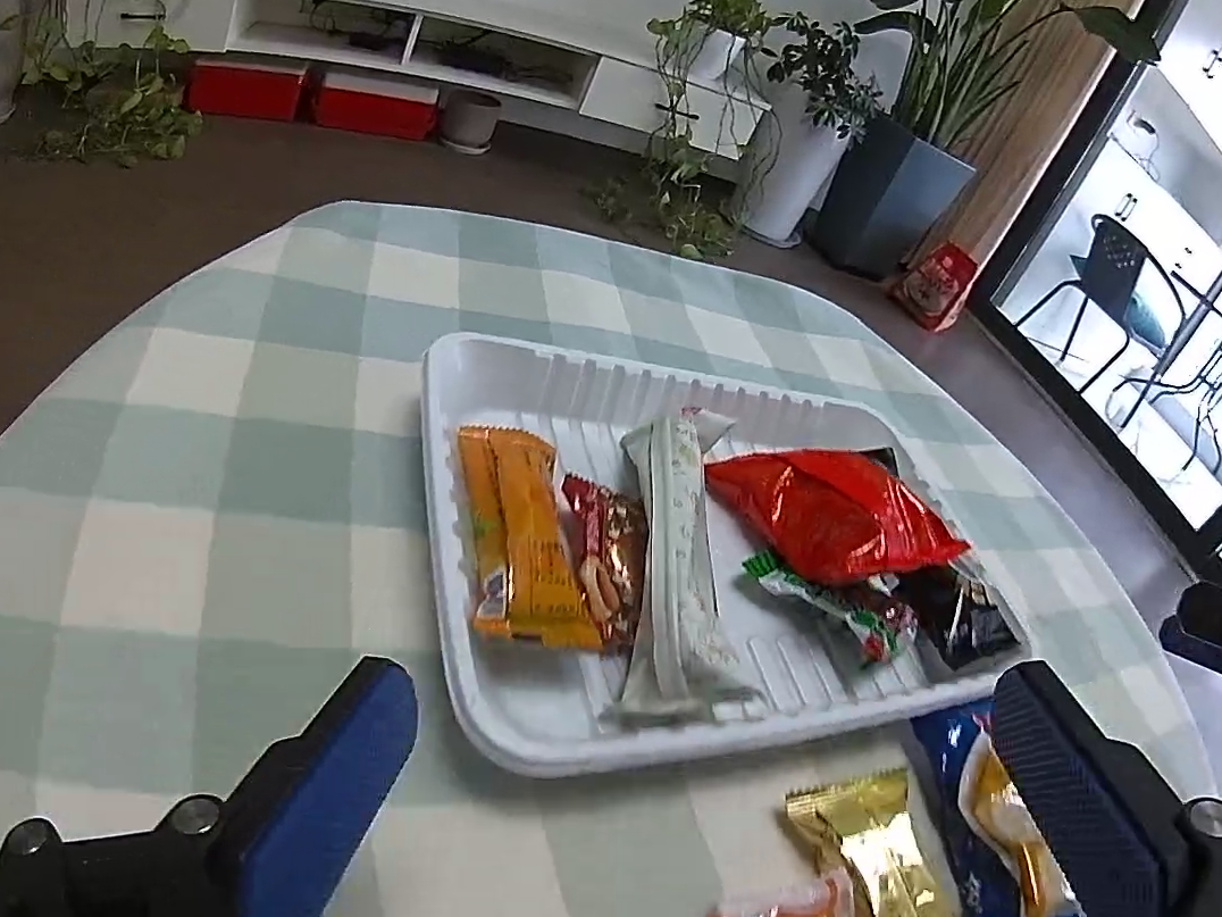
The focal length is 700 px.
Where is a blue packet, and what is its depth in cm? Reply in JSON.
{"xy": [1010, 884], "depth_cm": 21.3}
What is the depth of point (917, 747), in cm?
28.3
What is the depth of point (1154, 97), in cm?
233.3
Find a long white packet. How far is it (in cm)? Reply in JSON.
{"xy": [681, 664], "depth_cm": 22.8}
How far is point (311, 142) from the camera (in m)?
1.49
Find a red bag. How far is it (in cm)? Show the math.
Position in the image: (834, 515)
Opposite edges: (786, 561), (876, 465)
Span in pixels = √((876 − 786)² + (561 − 465)²) = 132 px
Physical span ≈ 6.2 cm
Depth = focal length × physical span ÷ span in pixels = 700 × 6.2 ÷ 132 = 32.9 cm
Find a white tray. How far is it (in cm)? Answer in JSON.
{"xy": [530, 705], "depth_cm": 22.4}
